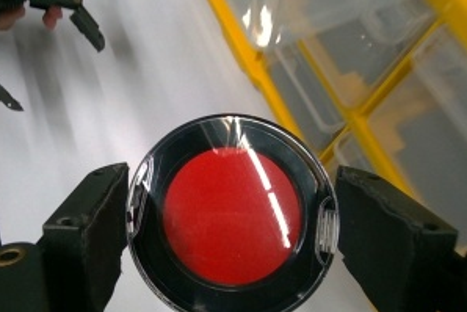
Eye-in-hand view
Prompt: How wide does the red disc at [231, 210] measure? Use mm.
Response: 33mm

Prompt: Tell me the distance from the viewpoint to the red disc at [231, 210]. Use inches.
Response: 3.3in.

